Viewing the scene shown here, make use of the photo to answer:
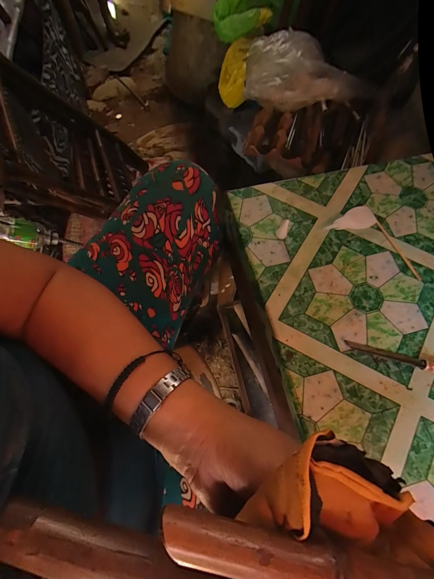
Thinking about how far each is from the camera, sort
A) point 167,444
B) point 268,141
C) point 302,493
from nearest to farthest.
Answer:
point 302,493 → point 167,444 → point 268,141

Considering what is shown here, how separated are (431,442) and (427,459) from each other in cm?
1.7

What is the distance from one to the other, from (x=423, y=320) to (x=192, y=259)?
310 mm

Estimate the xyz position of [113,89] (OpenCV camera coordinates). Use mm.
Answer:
(-476, -915, 1200)

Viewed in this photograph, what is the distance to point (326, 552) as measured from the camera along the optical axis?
0.124m

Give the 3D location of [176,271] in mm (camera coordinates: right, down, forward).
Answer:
(-58, -26, 377)

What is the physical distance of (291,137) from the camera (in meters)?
0.547

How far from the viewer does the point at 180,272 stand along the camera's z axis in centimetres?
38.3

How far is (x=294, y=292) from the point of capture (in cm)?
33.0

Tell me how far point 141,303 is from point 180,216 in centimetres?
13.1

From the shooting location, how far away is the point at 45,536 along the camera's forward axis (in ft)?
0.468

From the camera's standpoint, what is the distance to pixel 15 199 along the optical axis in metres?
0.662

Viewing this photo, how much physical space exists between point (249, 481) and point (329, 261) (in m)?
0.273

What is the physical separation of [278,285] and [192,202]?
165mm

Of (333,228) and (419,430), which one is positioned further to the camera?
(333,228)

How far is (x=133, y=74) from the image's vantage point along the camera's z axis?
131.8 cm

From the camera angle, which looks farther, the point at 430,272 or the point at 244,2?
the point at 244,2

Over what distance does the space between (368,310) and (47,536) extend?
35.2 centimetres

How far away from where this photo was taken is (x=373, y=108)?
1.860 ft

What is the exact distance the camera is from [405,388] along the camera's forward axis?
0.296m

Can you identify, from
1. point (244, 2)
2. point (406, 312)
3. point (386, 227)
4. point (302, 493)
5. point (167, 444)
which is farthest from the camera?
point (244, 2)

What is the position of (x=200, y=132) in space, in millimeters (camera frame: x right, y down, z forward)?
(-63, -584, 973)

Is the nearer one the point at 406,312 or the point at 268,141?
the point at 406,312
